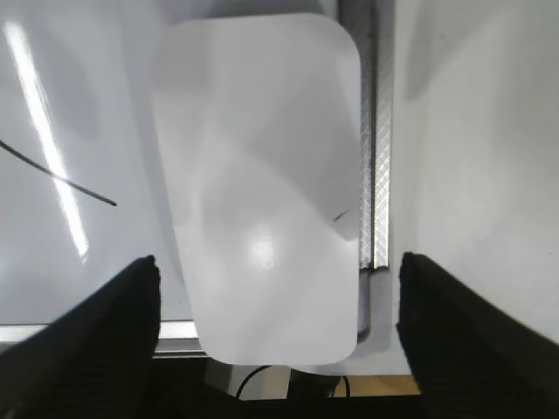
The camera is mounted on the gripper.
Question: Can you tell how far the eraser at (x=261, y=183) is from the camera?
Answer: 5.2 in

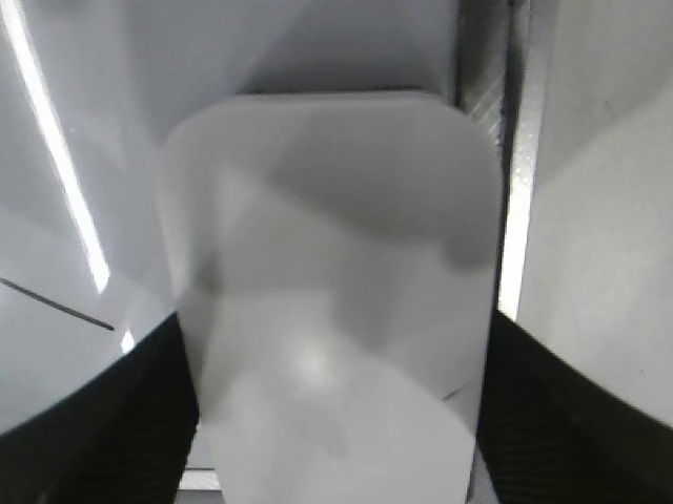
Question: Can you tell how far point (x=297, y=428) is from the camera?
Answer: 4.4 in

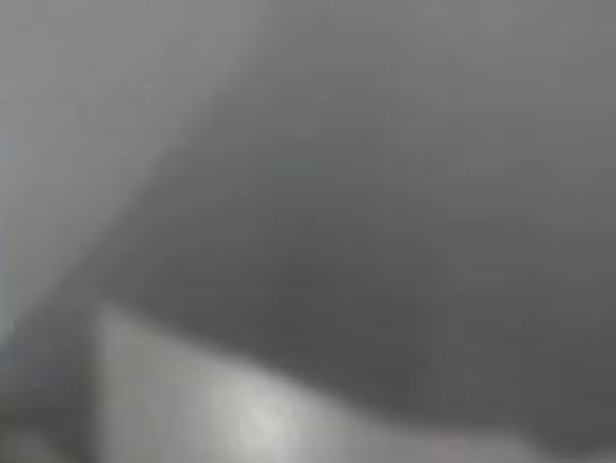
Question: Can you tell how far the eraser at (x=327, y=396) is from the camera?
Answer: 3.9 in

